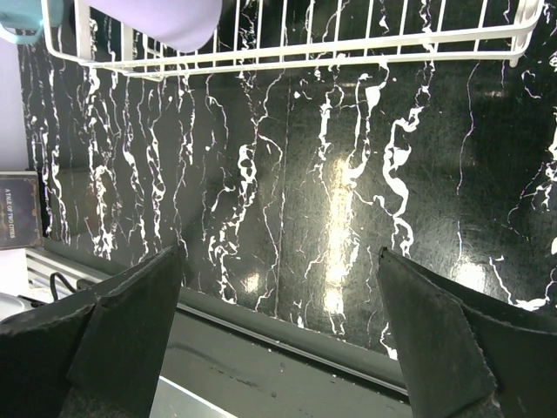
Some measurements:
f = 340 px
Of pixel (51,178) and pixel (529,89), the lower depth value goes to pixel (529,89).
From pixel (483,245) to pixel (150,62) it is 33.6 centimetres.
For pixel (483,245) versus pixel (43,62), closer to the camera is pixel (483,245).
